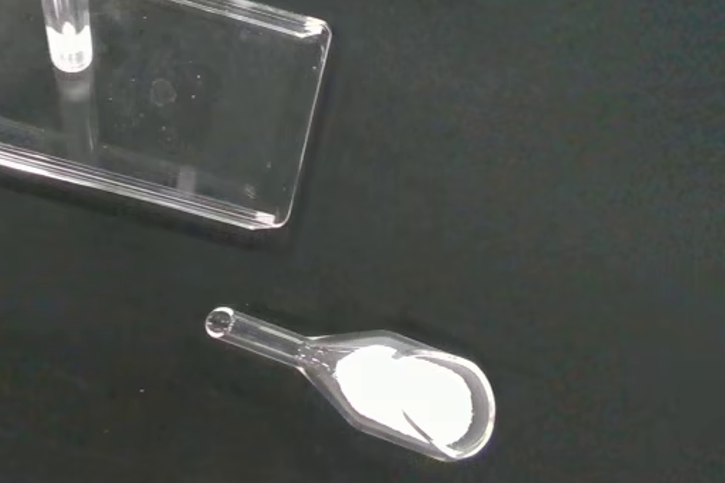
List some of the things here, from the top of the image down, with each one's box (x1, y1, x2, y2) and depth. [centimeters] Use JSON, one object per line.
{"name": "clear glass weighing funnel", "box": [206, 307, 495, 462], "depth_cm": 31.0}
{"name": "white powder", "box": [335, 345, 472, 446], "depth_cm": 30.9}

